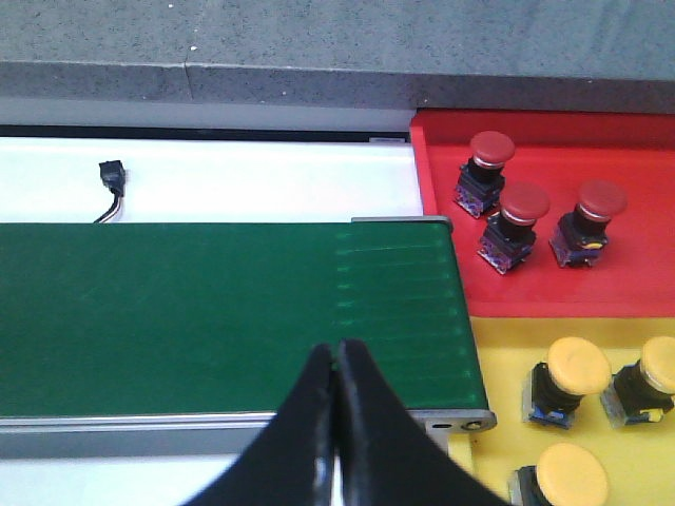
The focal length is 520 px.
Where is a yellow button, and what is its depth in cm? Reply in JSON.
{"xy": [571, 474], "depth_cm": 27.8}
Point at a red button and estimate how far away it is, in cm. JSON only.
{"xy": [523, 200], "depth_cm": 40.4}
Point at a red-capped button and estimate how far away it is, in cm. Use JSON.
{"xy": [493, 148], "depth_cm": 44.3}
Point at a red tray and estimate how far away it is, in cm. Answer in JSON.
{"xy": [563, 148], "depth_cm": 55.5}
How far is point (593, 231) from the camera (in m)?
0.423
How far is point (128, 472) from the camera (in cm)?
34.8
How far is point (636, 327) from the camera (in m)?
0.399
